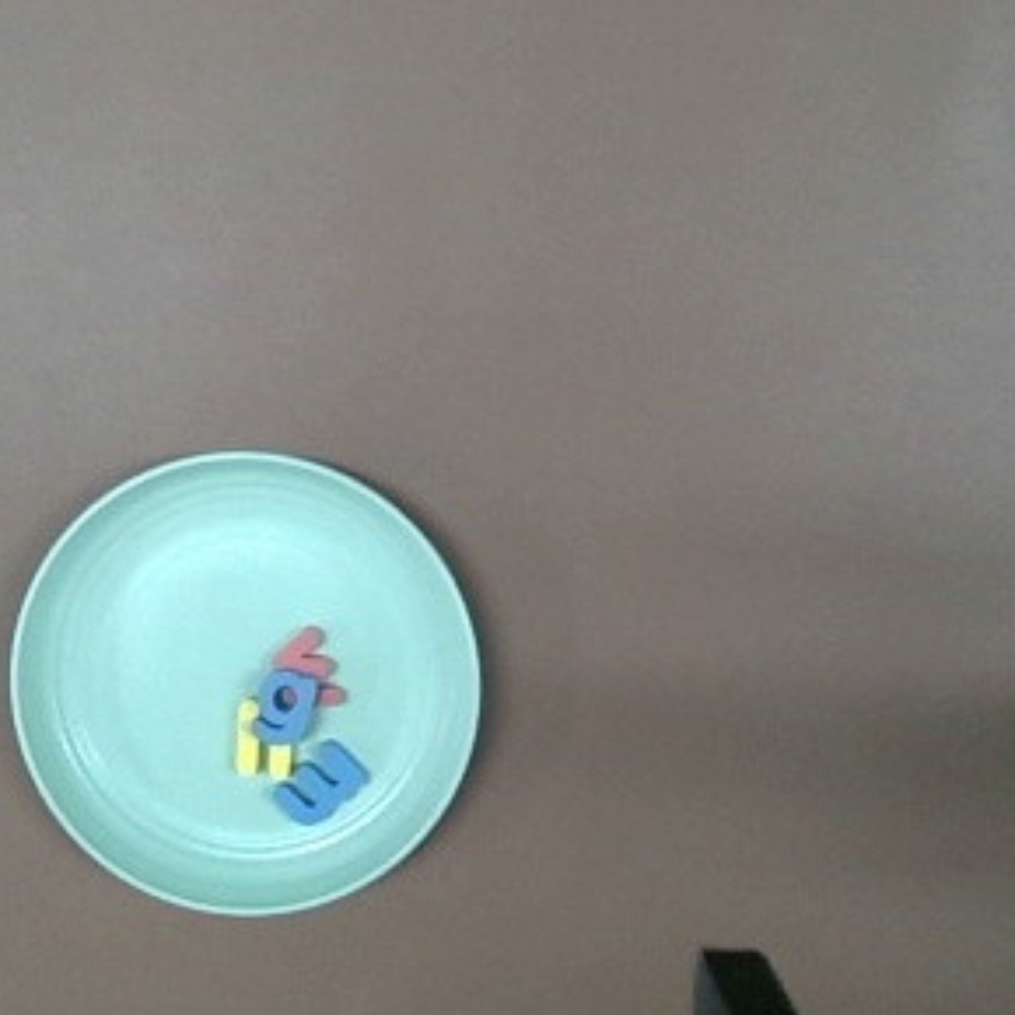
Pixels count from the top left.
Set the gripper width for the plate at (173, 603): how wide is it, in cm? Best guess: 20 cm.
